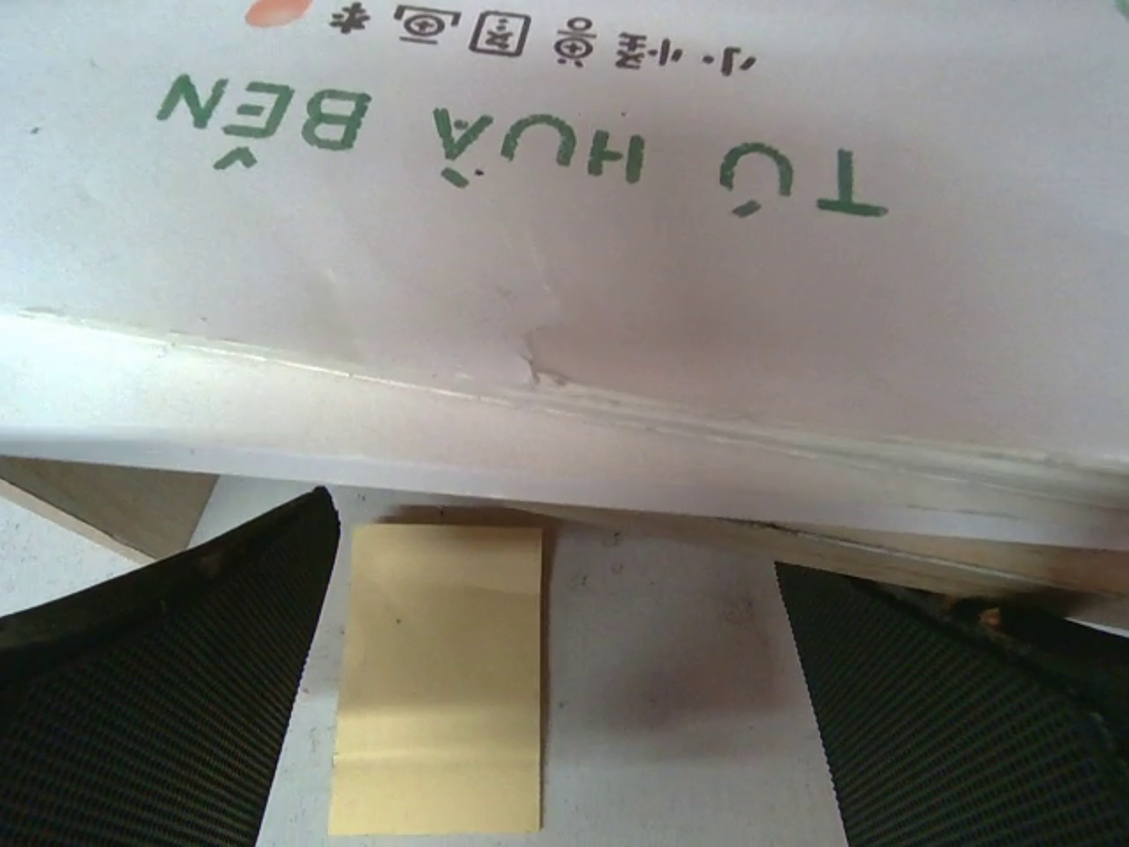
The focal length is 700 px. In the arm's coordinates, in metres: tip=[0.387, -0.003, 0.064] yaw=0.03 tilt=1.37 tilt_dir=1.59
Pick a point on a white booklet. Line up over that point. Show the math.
White booklet: pixel (565, 230)
Spot straight below the gripper: (555, 512)
Gap right in the image ≈ -0.001 m
Gap up in the image ≈ -0.001 m
Image right, in the arm's axes = (cos(yaw), sin(yaw)) = (cos(0.03), sin(0.03)) = (1.000, 0.030)
Image up, in the arm's axes = (-sin(yaw), cos(yaw)) = (-0.030, 1.000)
Move = gap right × image right + gap up × image up = -0.001 × (1.000, 0.030) + (-0.001) × (-0.030, 1.000) = (-0.001, -0.001) m
Goal = tip + move = (0.387, -0.003) + (-0.001, -0.001) = (0.386, -0.004) m
Length of the move = √((-0.001)² + (-0.001)²) = 0.001 m
Lined up to begin with (within 0.02 m)? 0.001 < 0.02, so yes
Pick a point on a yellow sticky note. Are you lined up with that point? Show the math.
Yellow sticky note: pixel (438, 680)
Spot straight below the gripper: (555, 512)
Gap right in the image ≈ -0.029 m
Gap up in the image ≈ -0.027 m
Image right, in the arm's axes = (cos(yaw), sin(yaw)) = (cos(0.03), sin(0.03)) = (1.000, 0.030)
Image up, in the arm's axes = (-sin(yaw), cos(yaw)) = (-0.030, 1.000)
Move = gap right × image right + gap up × image up = -0.029 × (1.000, 0.030) + (-0.027) × (-0.030, 1.000) = (-0.028, -0.028) m
Goal = tip + move = (0.387, -0.003) + (-0.028, -0.028) = (0.359, -0.031) m
Length of the move = √((-0.028)² + (-0.028)²) = 0.040 m
Lined up (within 0.02 m)? 0.040 ≥ 0.02, so no
